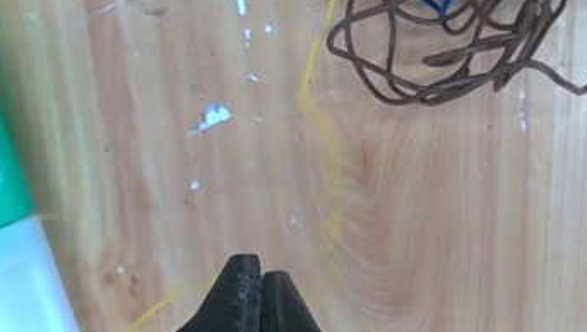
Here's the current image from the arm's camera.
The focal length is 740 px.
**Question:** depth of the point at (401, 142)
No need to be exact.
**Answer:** About 26 centimetres.

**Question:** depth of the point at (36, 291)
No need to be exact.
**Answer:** About 27 centimetres.

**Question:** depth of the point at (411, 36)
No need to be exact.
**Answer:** About 25 centimetres.

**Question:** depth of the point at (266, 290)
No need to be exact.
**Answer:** About 13 centimetres.

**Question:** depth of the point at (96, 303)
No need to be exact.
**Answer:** About 30 centimetres.

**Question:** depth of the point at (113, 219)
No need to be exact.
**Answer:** About 29 centimetres.

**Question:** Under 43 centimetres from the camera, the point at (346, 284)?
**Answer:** Yes.

